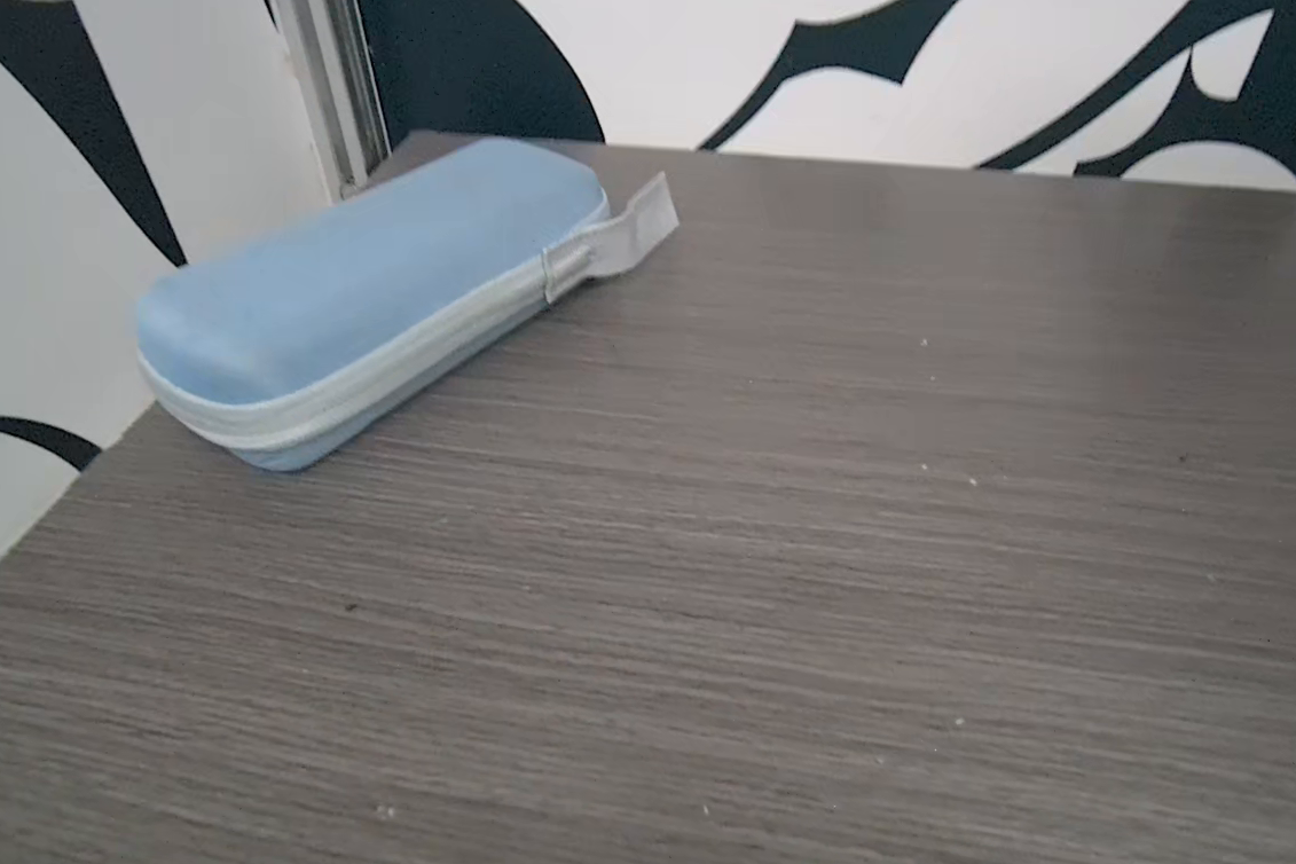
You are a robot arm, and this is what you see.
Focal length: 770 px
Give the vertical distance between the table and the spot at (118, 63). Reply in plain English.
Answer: It's 2.6 inches up.
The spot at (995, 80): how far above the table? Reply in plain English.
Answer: Its height is 1.2 inches.
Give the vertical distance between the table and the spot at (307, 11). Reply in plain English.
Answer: It's 2.2 inches up.
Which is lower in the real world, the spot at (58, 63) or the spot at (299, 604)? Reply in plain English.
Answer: It's the spot at (299, 604).
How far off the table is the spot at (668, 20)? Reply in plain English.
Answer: It's 2.0 inches up.
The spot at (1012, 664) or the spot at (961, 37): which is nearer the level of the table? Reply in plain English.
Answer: The spot at (1012, 664) is lower.
